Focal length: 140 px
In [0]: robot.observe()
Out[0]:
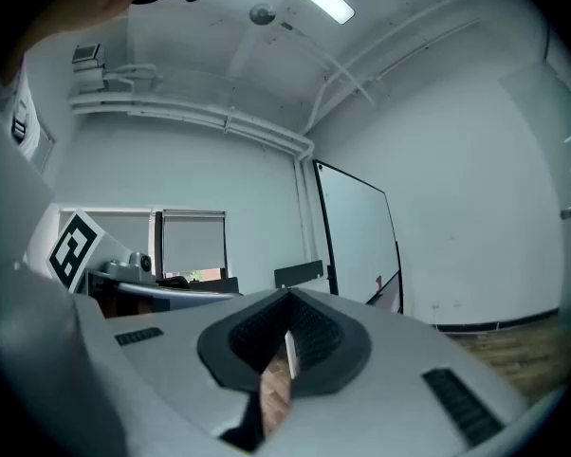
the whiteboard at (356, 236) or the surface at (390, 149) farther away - The surface at (390, 149)
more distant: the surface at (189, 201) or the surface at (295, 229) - The surface at (295, 229)
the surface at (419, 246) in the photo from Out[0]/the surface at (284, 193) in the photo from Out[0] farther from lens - The surface at (284, 193) in the photo from Out[0]
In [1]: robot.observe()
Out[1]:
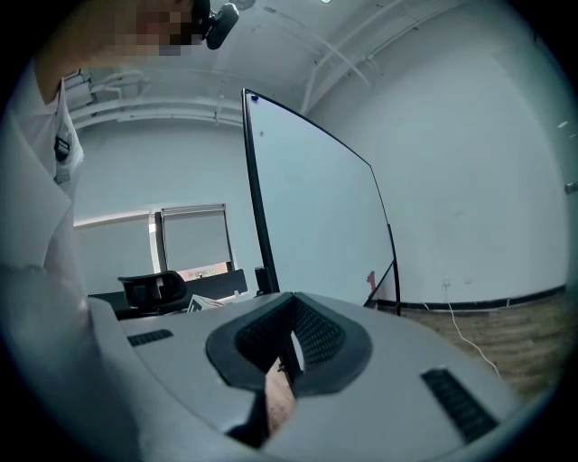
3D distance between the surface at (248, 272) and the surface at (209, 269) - 1.5 ft
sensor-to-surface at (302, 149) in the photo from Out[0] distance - 6.8 ft
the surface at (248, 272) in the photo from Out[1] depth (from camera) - 5.0 ft
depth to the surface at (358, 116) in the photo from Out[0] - 5.3 ft
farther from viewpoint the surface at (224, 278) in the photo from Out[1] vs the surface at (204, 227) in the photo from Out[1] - The surface at (204, 227) in the photo from Out[1]
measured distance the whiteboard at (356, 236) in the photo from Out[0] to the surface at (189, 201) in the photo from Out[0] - 5.5 ft
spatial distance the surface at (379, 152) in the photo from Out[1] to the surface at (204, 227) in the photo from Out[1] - 7.3 ft
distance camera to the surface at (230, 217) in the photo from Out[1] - 5.0 ft
